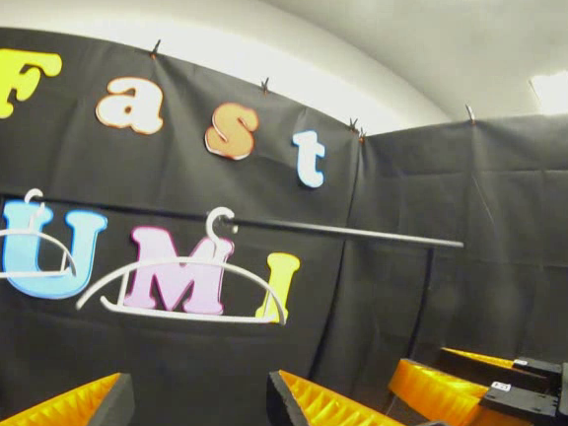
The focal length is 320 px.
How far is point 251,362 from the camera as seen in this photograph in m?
0.98

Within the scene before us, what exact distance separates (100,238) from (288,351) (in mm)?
792

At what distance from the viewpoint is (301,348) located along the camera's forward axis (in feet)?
3.56

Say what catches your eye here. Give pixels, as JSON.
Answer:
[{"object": "black rail", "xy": [342, 232]}]

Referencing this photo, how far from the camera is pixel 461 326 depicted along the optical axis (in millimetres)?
978

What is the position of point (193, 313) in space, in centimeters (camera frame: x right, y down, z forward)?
(-27.1, 35.6, 90.9)

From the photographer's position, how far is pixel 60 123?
76.6 centimetres

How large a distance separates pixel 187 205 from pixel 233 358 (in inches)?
23.90

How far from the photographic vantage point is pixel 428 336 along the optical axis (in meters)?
0.99

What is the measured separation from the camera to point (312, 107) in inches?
54.55

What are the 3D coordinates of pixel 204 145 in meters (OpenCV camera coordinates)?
(-0.272, -0.276, 1.072)

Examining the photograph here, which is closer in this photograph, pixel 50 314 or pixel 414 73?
pixel 50 314

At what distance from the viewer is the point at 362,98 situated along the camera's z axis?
7.370ft

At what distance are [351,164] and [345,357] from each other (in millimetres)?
872

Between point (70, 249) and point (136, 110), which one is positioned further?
point (136, 110)

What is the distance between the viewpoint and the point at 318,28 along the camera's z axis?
2.28m

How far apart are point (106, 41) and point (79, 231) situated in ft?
2.81

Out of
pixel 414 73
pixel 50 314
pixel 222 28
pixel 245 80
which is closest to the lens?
pixel 50 314
